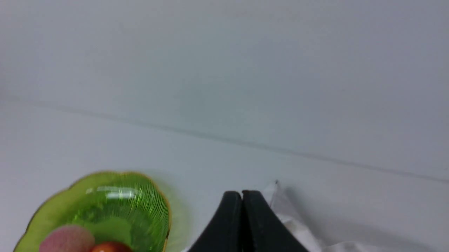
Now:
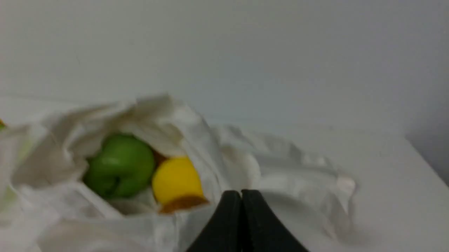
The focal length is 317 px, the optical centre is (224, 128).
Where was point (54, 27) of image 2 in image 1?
[193, 105]
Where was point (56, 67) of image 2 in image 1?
[193, 127]
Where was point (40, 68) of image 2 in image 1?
[180, 126]
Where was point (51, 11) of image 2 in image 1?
[191, 95]
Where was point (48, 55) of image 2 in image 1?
[188, 120]
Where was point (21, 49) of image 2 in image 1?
[167, 115]
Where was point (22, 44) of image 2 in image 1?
[168, 112]
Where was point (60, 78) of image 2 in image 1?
[196, 134]
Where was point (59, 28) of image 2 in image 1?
[196, 105]
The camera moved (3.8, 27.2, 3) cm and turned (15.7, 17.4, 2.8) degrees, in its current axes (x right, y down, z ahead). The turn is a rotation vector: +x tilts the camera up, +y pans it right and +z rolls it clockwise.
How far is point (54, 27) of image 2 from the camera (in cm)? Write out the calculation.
Same point in image 1: (193, 105)
Lens distortion: small
Without the rotation = (193, 105) rotated by (-15.7, -17.4, -2.8) degrees = (88, 199)
Disparity in y = 199 - 27 = 172 px
Pixels from centre = 199 - 128 = 71 px
Depth = (focal length * move down - pixels from centre * move ahead) / disparity = (317 * 27.2 - 71 * 3) / 172 = (8622.4 - 213) / 172 = 8409.4 / 172 = 48.9 cm
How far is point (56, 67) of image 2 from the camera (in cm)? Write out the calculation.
Same point in image 1: (193, 127)
Lens distortion: small
Without the rotation = (193, 127) rotated by (-15.7, -17.4, -2.8) degrees = (88, 225)
Disparity in y = 225 - 67 = 158 px
Pixels from centre = 225 - 128 = 97 px
Depth = (focal length * move down - pixels from centre * move ahead) / disparity = (317 * 27.2 - 97 * 3) / 158 = (8622.4 - 291) / 158 = 8331.4 / 158 = 52.7 cm
